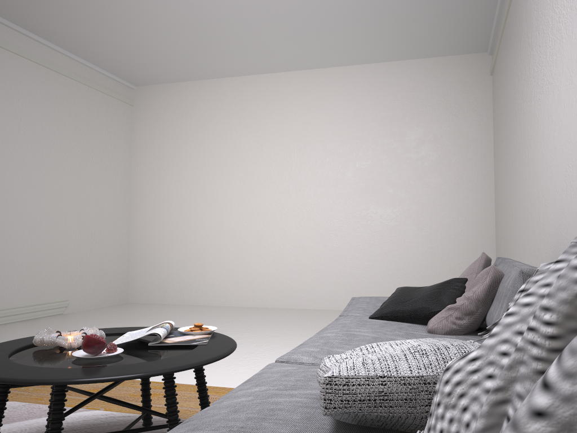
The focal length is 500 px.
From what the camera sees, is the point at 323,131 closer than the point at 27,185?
No

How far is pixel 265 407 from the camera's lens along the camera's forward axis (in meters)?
1.12

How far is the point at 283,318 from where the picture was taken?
5.74 m

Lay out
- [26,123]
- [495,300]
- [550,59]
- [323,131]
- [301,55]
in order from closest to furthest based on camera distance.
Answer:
1. [495,300]
2. [550,59]
3. [26,123]
4. [301,55]
5. [323,131]

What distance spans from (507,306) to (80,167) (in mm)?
6011

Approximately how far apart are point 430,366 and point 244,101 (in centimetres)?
647

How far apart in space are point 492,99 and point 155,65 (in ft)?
14.2

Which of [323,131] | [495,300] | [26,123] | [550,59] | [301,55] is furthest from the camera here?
[323,131]

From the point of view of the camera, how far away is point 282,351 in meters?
3.93

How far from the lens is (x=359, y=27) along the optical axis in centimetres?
547

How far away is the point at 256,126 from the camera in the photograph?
692cm

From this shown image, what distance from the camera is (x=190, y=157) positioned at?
7.17 m

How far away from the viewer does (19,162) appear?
548 centimetres

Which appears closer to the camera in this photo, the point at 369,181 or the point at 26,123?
the point at 26,123

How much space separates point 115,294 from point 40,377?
5960 millimetres

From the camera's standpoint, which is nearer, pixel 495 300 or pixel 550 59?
pixel 495 300

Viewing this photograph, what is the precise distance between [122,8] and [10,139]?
187 cm

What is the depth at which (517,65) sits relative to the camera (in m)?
3.99

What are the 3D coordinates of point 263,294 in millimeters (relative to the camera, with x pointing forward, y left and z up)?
(6757, 601, -1041)

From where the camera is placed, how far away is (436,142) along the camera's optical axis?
20.5 ft

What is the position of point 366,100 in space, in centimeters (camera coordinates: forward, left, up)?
(653, -76, 152)

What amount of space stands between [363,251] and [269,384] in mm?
5152

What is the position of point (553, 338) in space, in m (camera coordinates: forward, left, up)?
(0.42, -0.21, -0.10)
